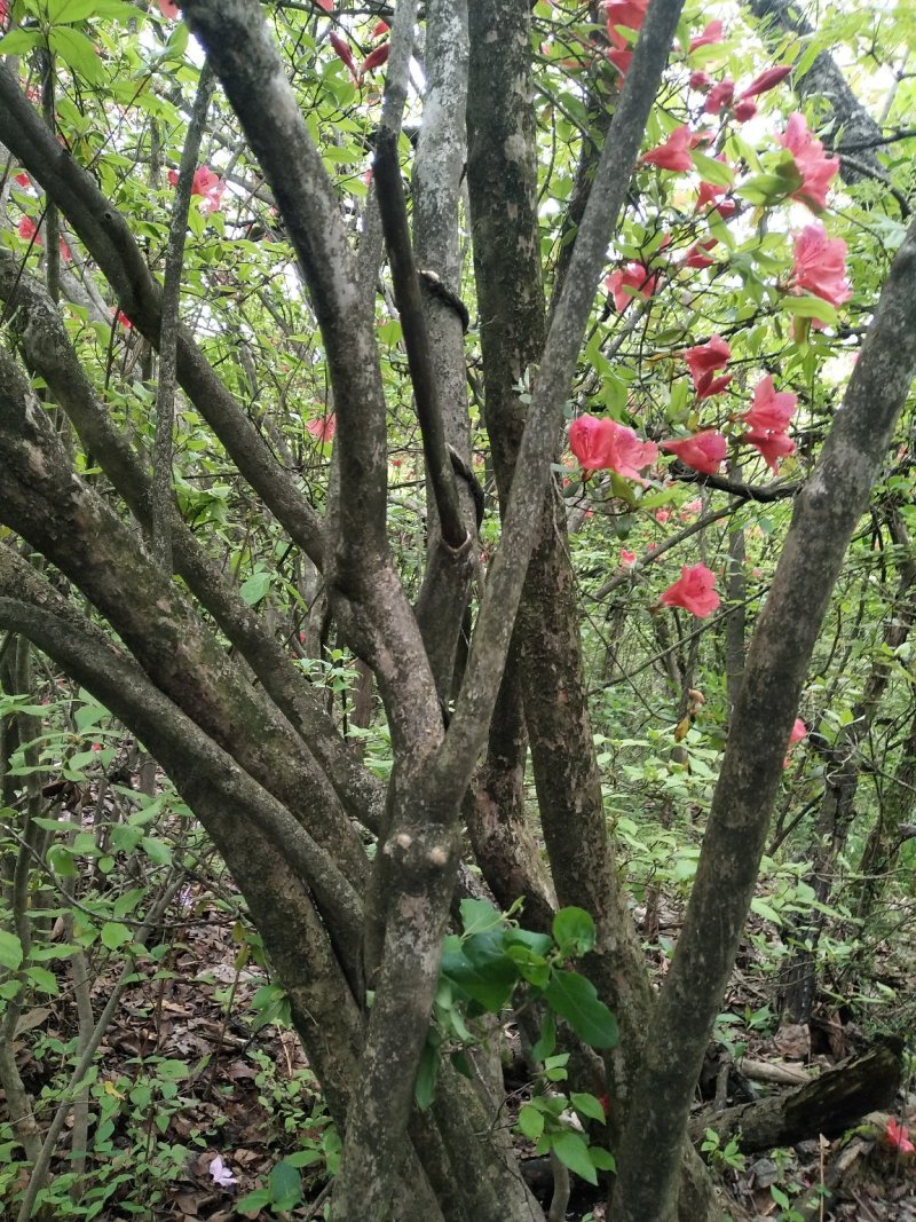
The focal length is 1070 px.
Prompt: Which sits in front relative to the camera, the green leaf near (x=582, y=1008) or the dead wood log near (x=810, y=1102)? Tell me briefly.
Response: It looks like the green leaf is nearer.

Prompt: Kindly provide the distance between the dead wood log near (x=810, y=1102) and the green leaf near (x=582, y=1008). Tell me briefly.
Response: Somewhere around 3.5 feet.

